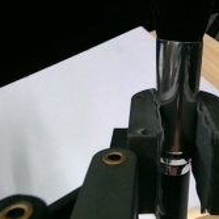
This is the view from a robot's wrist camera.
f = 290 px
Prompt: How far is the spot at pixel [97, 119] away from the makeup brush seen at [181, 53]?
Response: ~35.5 cm

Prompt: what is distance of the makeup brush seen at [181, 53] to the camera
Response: ~8.1 cm

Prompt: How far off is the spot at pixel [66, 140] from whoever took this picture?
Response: ~42.1 cm

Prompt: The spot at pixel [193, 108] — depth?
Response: ~8.7 cm

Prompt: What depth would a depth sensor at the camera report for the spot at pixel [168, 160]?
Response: ~9.2 cm

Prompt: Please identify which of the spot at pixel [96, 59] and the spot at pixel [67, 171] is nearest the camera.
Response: The spot at pixel [67, 171]

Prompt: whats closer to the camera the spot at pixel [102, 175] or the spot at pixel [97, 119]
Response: The spot at pixel [102, 175]

